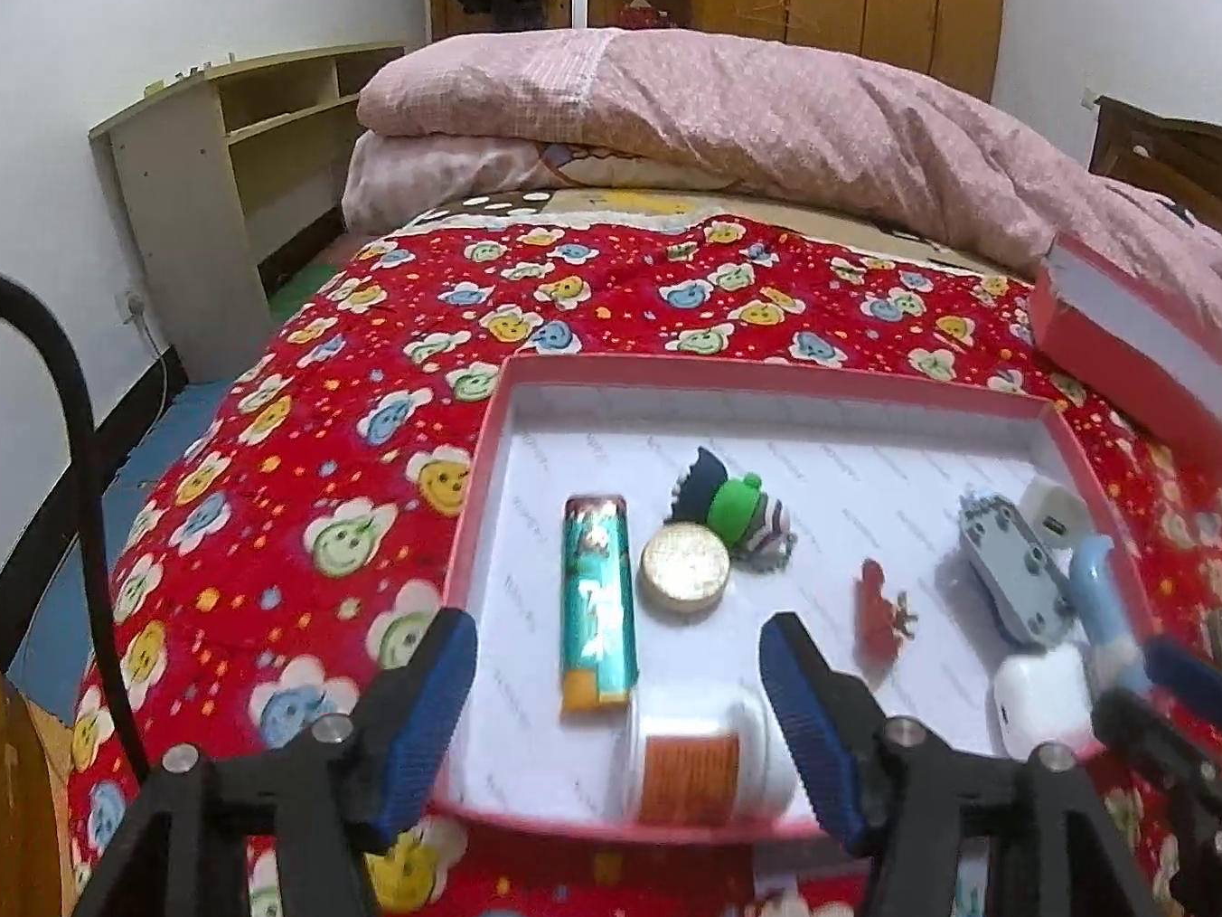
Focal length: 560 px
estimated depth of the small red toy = 17.6 cm.
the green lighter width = 2.4 cm.
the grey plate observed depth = 17.7 cm.
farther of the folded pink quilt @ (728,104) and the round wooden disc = The folded pink quilt.
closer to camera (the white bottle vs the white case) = The white bottle.
